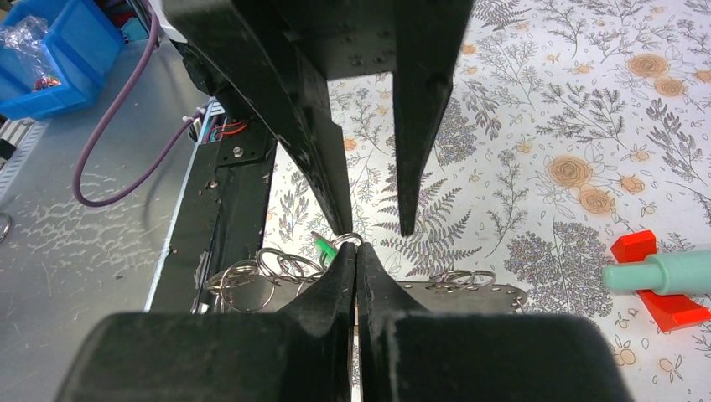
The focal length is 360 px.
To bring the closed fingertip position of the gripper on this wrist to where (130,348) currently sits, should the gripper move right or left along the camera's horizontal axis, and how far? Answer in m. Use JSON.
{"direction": "left", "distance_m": 0.020}

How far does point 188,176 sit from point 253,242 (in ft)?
0.53

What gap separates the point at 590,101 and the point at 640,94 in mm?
52

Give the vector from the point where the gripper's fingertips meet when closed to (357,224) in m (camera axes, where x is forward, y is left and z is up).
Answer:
(0.247, 0.001, -0.003)

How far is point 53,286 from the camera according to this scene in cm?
44.8

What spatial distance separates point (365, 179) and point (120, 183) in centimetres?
36.7

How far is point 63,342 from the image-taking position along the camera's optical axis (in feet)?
1.31

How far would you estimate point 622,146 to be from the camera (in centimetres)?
37.4

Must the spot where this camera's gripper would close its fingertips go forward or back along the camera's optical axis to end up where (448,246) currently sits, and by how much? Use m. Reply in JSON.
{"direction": "forward", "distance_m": 0.210}

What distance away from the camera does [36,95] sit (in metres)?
0.61

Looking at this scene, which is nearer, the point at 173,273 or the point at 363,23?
the point at 363,23

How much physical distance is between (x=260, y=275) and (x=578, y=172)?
346 millimetres

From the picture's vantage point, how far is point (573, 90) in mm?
425

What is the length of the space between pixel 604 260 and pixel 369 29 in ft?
1.00

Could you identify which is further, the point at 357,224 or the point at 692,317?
the point at 357,224

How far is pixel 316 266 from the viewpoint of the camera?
37.0 cm

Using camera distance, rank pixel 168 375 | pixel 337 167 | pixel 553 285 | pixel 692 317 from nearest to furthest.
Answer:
1. pixel 168 375
2. pixel 337 167
3. pixel 692 317
4. pixel 553 285

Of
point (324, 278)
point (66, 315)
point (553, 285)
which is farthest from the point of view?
point (66, 315)

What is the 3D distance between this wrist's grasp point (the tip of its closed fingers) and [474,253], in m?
0.23

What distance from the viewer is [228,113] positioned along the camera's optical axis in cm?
50.9

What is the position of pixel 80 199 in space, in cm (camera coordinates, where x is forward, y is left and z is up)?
(41.0, 31.8, 0.6)

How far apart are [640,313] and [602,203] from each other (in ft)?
0.35

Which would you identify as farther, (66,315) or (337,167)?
(66,315)

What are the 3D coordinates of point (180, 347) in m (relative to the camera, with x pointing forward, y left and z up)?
(0.032, 0.016, -0.013)

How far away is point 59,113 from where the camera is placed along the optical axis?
0.66 metres

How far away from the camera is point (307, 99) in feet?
0.45

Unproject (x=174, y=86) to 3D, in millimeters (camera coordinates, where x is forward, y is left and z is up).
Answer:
(622, 318, 205)
